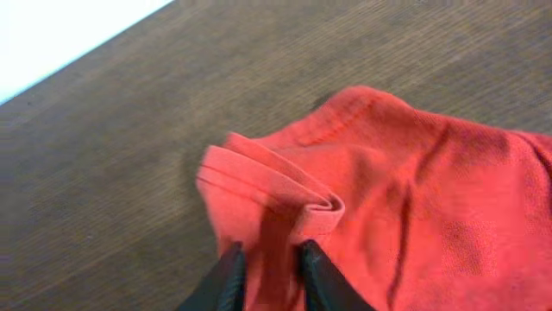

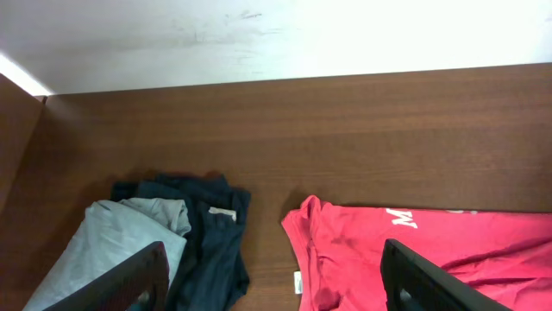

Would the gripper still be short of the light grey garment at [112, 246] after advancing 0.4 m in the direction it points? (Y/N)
N

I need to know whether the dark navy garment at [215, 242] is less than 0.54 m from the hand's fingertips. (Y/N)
Y

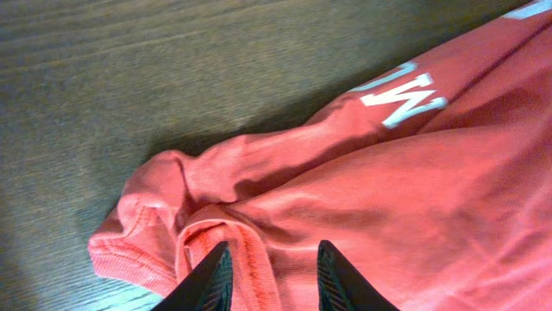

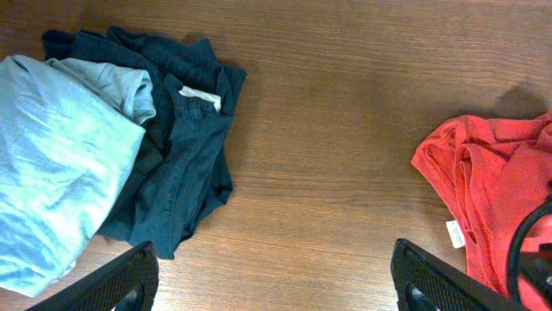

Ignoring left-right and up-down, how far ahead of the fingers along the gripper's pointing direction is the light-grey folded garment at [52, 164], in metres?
0.173

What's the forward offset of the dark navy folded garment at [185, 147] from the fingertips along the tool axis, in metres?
0.206

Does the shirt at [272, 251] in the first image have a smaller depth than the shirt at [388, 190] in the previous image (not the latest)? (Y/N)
Y

